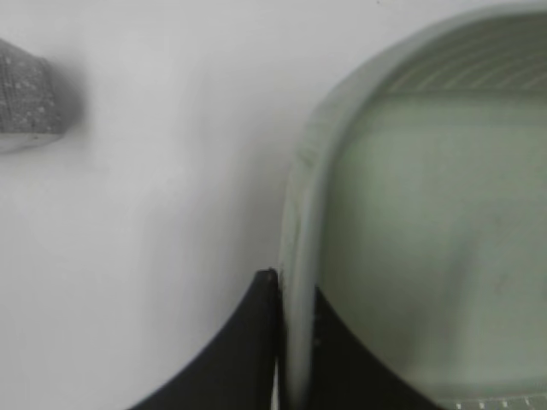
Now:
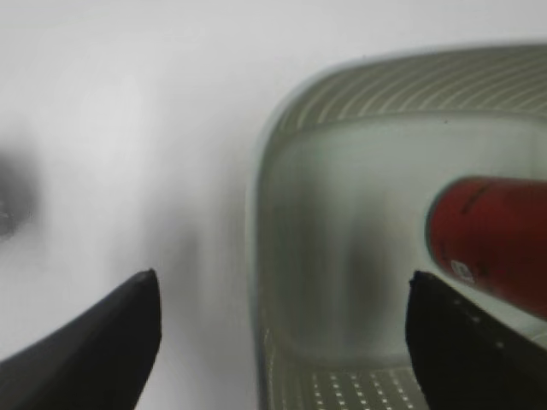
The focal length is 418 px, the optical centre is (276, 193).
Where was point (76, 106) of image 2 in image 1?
[120, 25]
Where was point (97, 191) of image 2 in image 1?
[135, 104]
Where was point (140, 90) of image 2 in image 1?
[177, 15]
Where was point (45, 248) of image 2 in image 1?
[89, 151]
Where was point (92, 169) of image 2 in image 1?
[132, 84]
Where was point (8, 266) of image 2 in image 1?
[58, 164]
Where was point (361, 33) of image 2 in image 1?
out of view
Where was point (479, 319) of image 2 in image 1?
on the gripper
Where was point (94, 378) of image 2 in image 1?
on the gripper
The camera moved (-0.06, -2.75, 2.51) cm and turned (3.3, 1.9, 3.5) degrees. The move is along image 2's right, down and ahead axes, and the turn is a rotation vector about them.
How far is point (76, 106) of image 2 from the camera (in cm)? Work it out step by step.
Match in image 1: (120, 25)
Lens distortion: small
With the camera's turn undone = (120, 25) rotated by (-3.3, -1.9, -3.5) degrees = (98, 60)
Disparity in y = 60 − 106 = -46 px
Pixels from centre = 60 − 193 = -133 px
Depth = (focal length × move down − pixels from centre × move ahead) ÷ disparity = (418 × (-2.75) − (-133) × 2.51) ÷ (-46) = (-1149.5 − (-333.83)) ÷ (-46) = -815.67 ÷ (-46) = 17.7 cm
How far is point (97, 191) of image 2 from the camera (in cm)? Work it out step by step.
Match in image 1: (135, 104)
Lens distortion: small
With the camera's turn undone = (135, 104) rotated by (-3.3, -1.9, -3.5) degrees = (116, 137)
Disparity in y = 137 − 191 = -54 px
Pixels from centre = 137 − 193 = -56 px
Depth = (focal length × move down − pixels from centre × move ahead) ÷ disparity = (418 × (-2.75) − (-56) × 2.51) ÷ (-54) = (-1149.5 − (-140.56)) ÷ (-54) = -1008.94 ÷ (-54) = 18.7 cm
